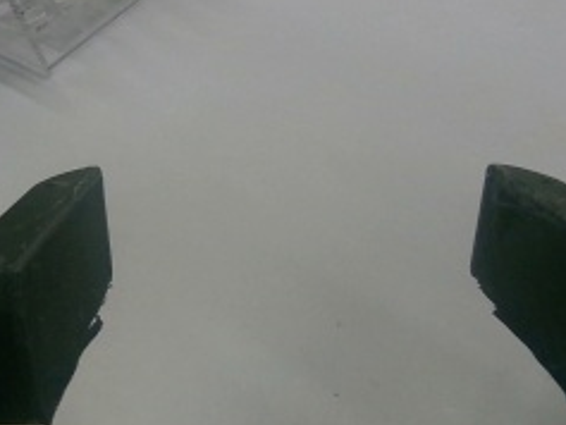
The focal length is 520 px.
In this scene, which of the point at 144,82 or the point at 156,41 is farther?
the point at 156,41

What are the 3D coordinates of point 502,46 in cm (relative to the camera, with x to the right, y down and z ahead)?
(12.8, -9.7, 30.8)

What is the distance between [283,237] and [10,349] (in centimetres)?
17.5

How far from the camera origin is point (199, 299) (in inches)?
8.83

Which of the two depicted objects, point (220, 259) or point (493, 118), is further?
point (493, 118)

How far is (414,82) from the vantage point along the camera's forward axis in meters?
0.29

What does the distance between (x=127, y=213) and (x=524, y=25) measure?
0.26 meters

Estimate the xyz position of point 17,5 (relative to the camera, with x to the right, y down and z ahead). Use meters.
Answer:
(-0.151, -0.118, 0.283)

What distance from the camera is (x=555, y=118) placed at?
272 millimetres

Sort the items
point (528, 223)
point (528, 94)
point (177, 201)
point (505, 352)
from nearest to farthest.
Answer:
1. point (528, 223)
2. point (505, 352)
3. point (177, 201)
4. point (528, 94)

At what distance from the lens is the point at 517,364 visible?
0.660ft

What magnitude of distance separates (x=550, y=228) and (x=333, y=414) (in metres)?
0.13

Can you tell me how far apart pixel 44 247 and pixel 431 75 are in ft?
0.88

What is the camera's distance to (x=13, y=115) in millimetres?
300

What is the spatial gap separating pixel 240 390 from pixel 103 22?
10.58 inches

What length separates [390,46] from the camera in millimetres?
314

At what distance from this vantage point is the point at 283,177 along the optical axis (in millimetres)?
261

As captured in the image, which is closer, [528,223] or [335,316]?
[528,223]

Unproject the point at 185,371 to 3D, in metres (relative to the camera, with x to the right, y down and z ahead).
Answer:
(-0.039, 0.064, 0.206)

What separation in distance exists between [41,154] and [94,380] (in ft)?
0.45

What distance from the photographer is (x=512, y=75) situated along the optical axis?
0.963ft

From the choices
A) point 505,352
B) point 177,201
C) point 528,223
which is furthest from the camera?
point 177,201

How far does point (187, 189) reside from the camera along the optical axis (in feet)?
0.85
